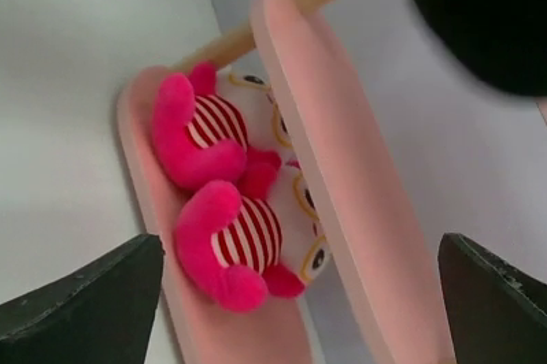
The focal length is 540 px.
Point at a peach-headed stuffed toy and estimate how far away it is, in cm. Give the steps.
Location: (248, 240)
Edge pixels: (229, 182), (267, 296)
Size in pixels = sqrt((267 - 229)^2 + (296 - 182)^2) = 120 px
Actual size: about 10.1 cm
Distance = focal length * actual size / size in pixels = 540 * 10.1 / 120 = 45.5 cm
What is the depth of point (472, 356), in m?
0.121
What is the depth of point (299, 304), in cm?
66.6
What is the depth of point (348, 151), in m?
0.459
